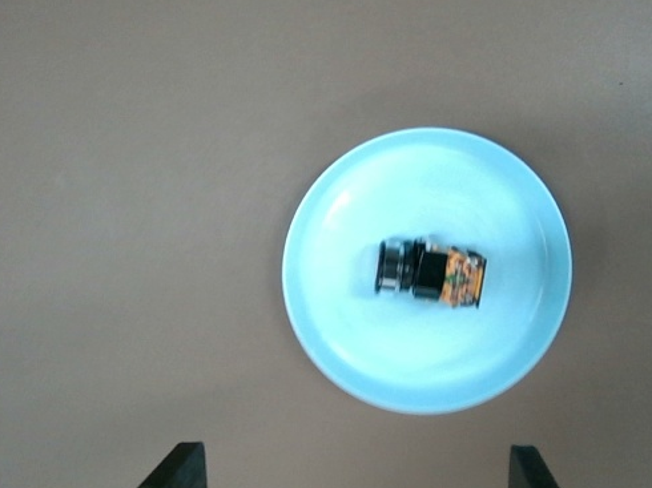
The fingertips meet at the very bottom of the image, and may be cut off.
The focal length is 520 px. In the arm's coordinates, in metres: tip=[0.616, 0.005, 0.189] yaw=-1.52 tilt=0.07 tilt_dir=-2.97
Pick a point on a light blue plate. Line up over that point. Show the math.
Light blue plate: pixel (405, 353)
Where the gripper would land: (372, 327)
Error right in the image ≈ 0.022 m
Error up in the image ≈ -0.019 m
Image right, in the arm's axes = (cos(yaw), sin(yaw)) = (cos(-1.52), sin(-1.52)) = (0.051, -0.999)
Image up, in the arm's axes = (-sin(yaw), cos(yaw)) = (0.999, 0.051)
Move = error right × image right + error up × image up = 0.022 × (0.051, -0.999) + (-0.019) × (0.999, 0.051) = (-0.018, -0.023) m
New position = tip + move = (0.616, 0.005) + (-0.018, -0.023) = (0.598, -0.018) m
Distance to move = √((-0.018)² + (-0.023)²) = 0.029 m
Lined up before moving (within 0.02 m)? 0.029 ≥ 0.02, so no
